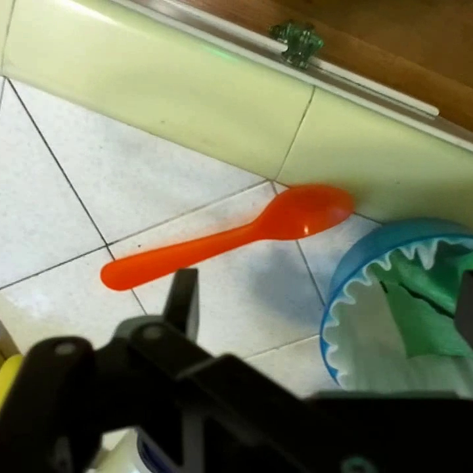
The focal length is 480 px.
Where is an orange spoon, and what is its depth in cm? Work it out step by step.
Pixel: (232, 244)
Edges: (101, 280), (350, 194)
Span in pixels = √((350 − 101)² + (280 − 194)²) = 263 px
True span ≈ 15.8 cm
Distance = focal length × true span / span in pixels = 480 × 15.8 / 263 = 28.8 cm
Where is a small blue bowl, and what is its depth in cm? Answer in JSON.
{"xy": [359, 255], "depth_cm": 25.4}
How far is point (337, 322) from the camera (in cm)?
24.8
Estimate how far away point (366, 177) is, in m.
0.269
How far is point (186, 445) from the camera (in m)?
0.099
